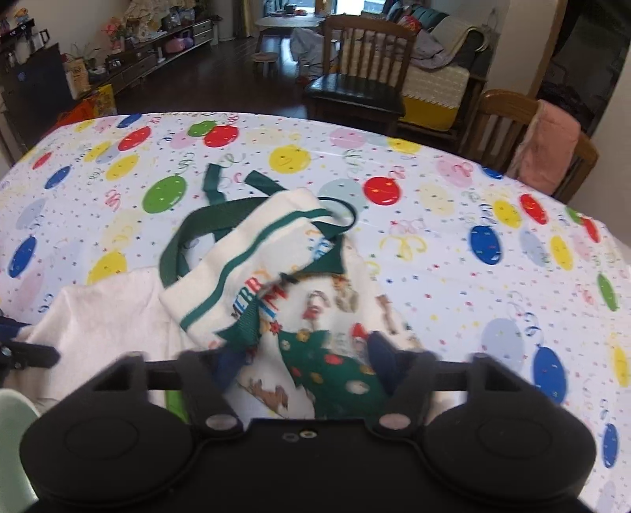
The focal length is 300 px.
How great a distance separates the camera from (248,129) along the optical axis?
301 millimetres

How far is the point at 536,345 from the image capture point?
171mm

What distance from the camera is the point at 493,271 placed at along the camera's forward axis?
0.681ft

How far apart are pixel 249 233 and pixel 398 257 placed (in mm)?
109

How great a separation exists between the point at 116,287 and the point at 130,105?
2694mm

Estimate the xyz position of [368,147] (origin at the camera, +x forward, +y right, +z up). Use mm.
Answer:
(289, 63, 129)

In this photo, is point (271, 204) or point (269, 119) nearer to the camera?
point (271, 204)

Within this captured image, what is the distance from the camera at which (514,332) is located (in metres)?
0.178

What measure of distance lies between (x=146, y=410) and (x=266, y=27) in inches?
118.41

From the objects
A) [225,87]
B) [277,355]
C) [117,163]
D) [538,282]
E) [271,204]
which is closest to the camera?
[277,355]

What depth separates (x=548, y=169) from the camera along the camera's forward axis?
0.562 m

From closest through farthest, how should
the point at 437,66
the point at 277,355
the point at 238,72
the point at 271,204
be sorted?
the point at 277,355, the point at 271,204, the point at 437,66, the point at 238,72

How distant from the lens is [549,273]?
0.210 metres

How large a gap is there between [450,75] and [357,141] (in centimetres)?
136.9

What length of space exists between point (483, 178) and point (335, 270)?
0.799 feet

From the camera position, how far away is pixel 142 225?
8.55 inches

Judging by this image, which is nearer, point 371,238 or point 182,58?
point 371,238

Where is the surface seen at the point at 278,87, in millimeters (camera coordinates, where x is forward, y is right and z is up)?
(2057, -253, 1483)

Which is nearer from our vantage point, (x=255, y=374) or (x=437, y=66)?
(x=255, y=374)

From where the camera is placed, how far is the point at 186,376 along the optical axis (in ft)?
0.262

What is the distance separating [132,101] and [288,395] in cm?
288.6

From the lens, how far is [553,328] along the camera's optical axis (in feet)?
0.586

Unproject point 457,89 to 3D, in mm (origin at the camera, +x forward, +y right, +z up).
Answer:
(1187, 778, 945)
